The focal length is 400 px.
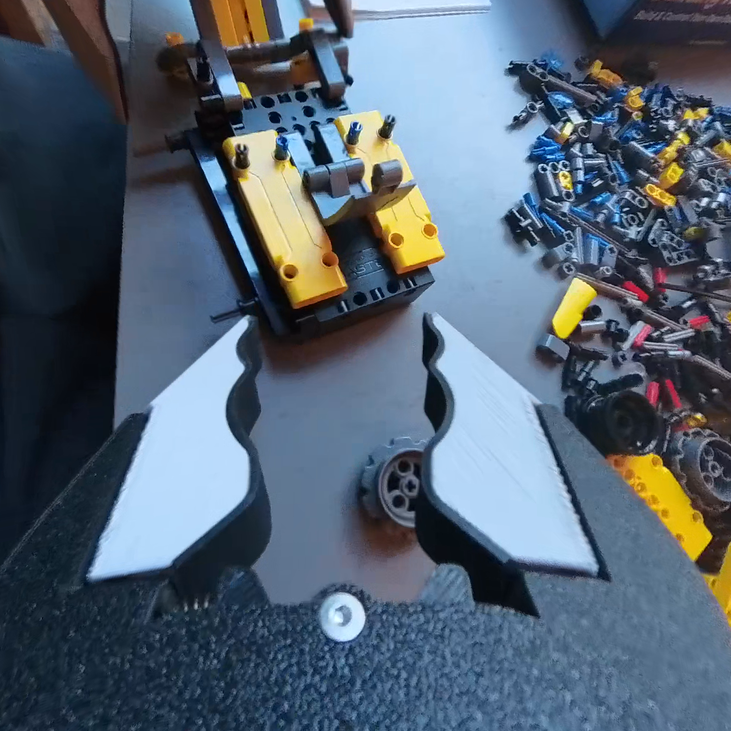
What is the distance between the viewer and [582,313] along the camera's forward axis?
22.3cm

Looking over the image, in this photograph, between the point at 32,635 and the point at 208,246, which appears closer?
the point at 32,635

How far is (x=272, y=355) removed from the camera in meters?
0.17

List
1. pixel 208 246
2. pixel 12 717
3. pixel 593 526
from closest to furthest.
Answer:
pixel 12 717
pixel 593 526
pixel 208 246

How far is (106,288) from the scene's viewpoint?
245mm

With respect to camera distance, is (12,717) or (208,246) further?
(208,246)

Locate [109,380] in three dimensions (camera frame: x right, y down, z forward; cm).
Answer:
(-15.9, 0.9, 23.9)

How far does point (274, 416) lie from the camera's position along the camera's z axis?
0.551ft

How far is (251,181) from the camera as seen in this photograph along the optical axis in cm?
15.3

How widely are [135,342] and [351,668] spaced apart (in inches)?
5.92

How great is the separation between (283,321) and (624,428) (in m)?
0.17

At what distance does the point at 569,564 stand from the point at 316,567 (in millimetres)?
119

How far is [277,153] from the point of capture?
155 mm

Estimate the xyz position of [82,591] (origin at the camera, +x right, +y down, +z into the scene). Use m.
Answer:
(-0.041, 0.032, 0.056)

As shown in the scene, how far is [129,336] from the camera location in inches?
6.21

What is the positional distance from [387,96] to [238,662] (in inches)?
10.09

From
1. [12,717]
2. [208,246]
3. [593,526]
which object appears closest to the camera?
[12,717]

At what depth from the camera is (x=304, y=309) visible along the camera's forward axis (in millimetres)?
157

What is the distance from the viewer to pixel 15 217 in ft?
0.74

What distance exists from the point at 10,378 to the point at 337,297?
7.72 inches

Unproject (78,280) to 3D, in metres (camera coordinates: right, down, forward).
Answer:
(-0.178, -0.053, 0.237)

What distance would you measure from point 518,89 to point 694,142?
0.13 m
